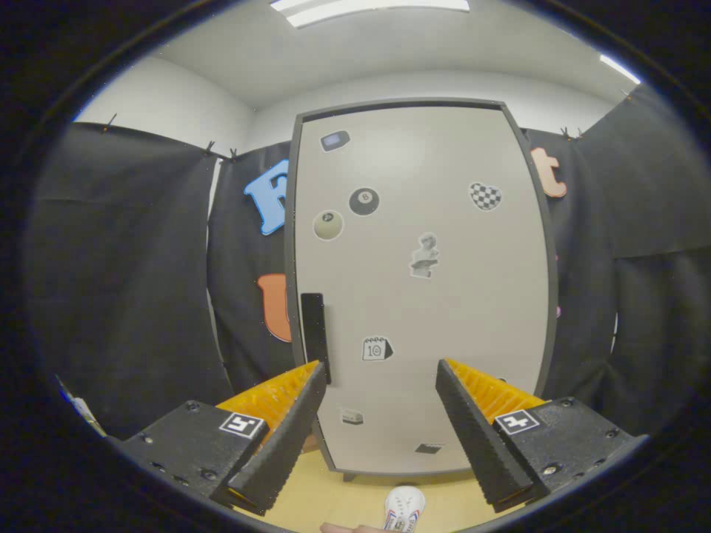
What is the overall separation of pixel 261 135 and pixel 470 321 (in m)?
2.265

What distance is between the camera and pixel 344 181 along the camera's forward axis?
343mm

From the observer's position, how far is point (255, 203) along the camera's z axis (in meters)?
1.065

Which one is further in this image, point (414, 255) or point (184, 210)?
point (184, 210)

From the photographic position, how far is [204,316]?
3.455 feet

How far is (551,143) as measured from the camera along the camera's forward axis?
0.748 meters

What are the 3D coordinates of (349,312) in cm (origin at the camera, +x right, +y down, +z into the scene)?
(-0.9, 7.2, 32.9)

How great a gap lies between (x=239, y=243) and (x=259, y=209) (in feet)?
0.738

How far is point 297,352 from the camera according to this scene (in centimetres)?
34.0

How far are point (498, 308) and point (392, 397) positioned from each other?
0.214 metres

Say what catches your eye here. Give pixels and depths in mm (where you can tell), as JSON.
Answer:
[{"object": "white shoe", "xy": [404, 509]}, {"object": "tall light-grey shoe cabinet", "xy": [417, 311], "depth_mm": 308}, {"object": "black vertical handle", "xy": [314, 329], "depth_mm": 332}, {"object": "wooden floor", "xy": [336, 503]}]

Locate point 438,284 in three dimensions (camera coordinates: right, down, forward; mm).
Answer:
(108, 27, 304)

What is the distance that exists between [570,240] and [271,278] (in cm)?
134.6

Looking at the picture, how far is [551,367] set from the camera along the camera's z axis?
732 mm

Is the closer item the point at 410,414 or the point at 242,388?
the point at 410,414

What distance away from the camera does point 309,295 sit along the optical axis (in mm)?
338

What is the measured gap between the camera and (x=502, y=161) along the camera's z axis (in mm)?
290

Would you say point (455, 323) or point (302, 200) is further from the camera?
point (302, 200)
